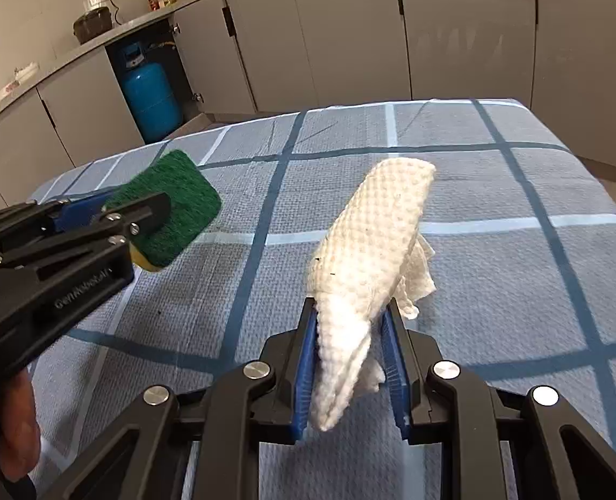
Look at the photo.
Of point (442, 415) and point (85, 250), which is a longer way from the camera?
Point (85, 250) is further away.
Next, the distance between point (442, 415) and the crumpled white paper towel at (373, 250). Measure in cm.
approx 6.3 centimeters
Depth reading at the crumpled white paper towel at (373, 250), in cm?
Roughly 11.3 centimeters from the viewpoint.
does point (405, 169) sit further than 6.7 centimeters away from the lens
yes
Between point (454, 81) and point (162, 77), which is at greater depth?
I think point (162, 77).
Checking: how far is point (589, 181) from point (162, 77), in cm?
It's about 199.4 centimeters.
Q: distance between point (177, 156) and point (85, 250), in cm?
Straight line: 10.9 centimeters.
